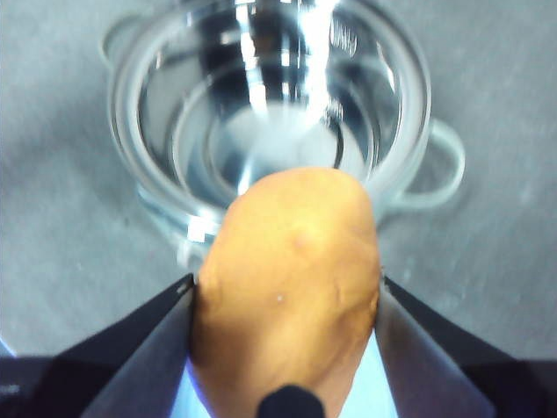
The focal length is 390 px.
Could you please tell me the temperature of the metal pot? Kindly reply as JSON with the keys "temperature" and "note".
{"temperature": null, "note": "The pot's temperature can't be told from the photo."}
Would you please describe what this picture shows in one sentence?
Seen from a wrist or hand-held camera, dark gripper fingers hold an orange-brown, potato-like object near an open, shiny metal pot with handles, which sits on a grey surface.
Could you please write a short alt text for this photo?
A gripper holds a rounded orange-brown object in front of a shiny metal pot on a grey surface.
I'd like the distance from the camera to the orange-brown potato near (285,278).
Roughly 4.1 inches from the viewpoint.
